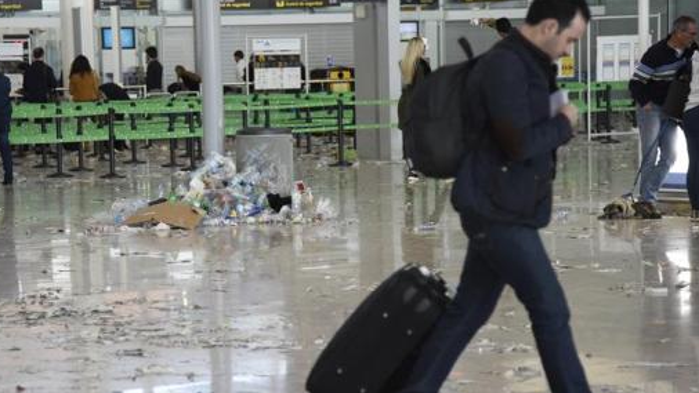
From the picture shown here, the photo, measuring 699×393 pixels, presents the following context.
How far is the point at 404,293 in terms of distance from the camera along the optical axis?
5857mm

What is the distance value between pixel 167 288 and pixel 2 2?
28.3 meters

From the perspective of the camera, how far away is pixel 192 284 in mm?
10546

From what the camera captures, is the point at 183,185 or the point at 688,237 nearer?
the point at 688,237

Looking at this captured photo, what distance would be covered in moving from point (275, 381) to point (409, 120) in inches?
75.3

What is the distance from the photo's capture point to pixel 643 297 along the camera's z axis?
9.51 m

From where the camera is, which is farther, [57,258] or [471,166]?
[57,258]

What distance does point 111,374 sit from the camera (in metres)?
7.44

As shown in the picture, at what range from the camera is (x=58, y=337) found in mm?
8567

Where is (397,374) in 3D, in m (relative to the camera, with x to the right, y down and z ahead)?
(0.19, 0.71, 6.01)

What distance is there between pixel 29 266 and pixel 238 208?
126 inches

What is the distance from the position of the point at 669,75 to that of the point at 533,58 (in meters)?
8.15

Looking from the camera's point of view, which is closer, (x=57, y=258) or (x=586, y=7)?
(x=586, y=7)

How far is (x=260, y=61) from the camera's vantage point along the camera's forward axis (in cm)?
3393

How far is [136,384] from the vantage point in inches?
282

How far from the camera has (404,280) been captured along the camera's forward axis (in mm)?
5889

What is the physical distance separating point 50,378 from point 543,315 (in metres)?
2.85

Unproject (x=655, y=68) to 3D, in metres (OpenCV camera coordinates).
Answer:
(2.74, -1.15, 13.54)

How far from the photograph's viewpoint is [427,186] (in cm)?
1832

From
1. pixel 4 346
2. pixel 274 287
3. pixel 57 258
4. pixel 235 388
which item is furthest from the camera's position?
pixel 57 258

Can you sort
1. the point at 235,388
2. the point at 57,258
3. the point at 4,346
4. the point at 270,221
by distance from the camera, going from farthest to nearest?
the point at 270,221 → the point at 57,258 → the point at 4,346 → the point at 235,388

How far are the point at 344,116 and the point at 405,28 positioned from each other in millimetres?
8449

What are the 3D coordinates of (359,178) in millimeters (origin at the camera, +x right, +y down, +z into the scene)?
(138, -240, 20146)
